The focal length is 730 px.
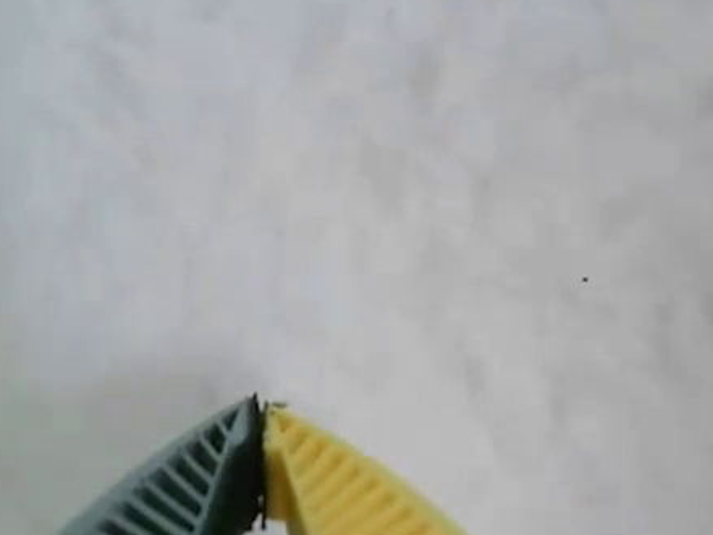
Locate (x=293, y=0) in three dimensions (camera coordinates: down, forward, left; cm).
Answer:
(-5.7, 15.9, 1.4)

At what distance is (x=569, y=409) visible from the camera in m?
0.142

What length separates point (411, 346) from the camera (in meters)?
0.144

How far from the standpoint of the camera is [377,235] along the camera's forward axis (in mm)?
149

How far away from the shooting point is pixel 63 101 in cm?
15.4

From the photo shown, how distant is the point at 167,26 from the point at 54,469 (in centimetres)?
9.5

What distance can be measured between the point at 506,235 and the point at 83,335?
0.287 ft

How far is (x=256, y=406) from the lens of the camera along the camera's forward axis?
13.4cm

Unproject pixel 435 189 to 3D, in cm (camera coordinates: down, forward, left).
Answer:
(-1.6, 15.1, -1.6)

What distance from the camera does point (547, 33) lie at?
6.21 inches

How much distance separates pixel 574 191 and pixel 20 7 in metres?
0.124

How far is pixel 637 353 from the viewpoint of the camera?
14.4cm

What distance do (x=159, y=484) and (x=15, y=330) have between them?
0.058 m

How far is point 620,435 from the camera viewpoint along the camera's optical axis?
5.56 inches

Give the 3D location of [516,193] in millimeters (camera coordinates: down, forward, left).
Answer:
(-15, 151, -32)

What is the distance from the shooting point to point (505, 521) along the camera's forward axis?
13.8 centimetres

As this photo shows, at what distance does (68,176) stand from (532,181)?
96 mm
